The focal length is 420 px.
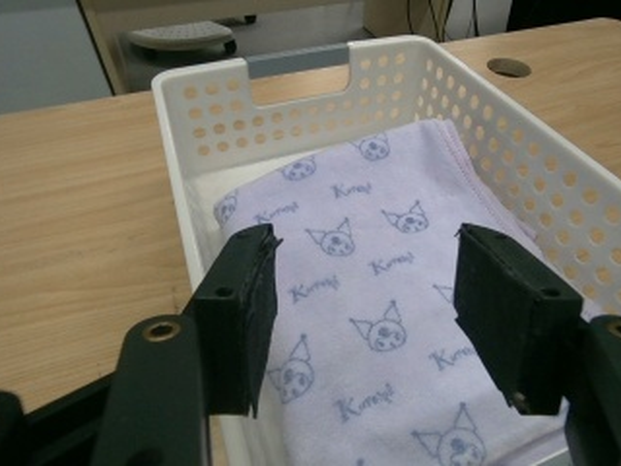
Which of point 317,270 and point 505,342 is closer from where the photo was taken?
point 505,342

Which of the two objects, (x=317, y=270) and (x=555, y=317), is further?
(x=317, y=270)

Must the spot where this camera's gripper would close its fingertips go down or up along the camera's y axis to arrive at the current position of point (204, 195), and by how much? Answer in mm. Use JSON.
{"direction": "up", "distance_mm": 36}

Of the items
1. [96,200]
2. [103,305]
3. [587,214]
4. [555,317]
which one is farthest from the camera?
[96,200]

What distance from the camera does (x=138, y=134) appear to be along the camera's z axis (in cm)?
37.6

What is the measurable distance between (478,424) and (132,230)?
0.244 meters

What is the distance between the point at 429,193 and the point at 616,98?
30.3 centimetres

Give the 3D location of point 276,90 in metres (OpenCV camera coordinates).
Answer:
(-0.034, -0.146, 0.433)

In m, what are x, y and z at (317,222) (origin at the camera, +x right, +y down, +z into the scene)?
(0.004, -0.006, 0.246)

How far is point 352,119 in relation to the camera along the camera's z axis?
0.349m

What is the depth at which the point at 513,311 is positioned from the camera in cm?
7.7

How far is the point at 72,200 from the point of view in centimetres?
31.8

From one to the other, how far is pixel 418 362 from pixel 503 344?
0.125 metres

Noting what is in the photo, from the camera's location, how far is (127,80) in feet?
4.931

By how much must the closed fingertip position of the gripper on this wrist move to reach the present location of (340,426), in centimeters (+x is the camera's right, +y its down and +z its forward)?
(0.0, 7.6, 6.8)

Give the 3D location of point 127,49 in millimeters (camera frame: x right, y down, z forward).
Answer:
(-760, -762, 1763)

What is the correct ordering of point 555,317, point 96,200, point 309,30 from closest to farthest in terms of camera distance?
1. point 555,317
2. point 96,200
3. point 309,30

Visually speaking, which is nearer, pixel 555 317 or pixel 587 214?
pixel 555 317

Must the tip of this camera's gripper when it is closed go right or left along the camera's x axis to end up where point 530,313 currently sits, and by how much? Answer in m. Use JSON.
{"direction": "right", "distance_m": 0.025}

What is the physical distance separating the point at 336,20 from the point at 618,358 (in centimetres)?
218.0

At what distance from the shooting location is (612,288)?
216 mm

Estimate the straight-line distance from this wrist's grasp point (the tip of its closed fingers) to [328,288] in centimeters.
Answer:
10.9

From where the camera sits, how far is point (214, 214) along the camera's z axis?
30.4 centimetres

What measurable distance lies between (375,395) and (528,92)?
1.261 feet

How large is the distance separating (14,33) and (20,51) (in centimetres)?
4.2

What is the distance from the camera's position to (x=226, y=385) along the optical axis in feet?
0.247

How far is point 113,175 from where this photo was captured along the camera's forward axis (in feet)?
1.109
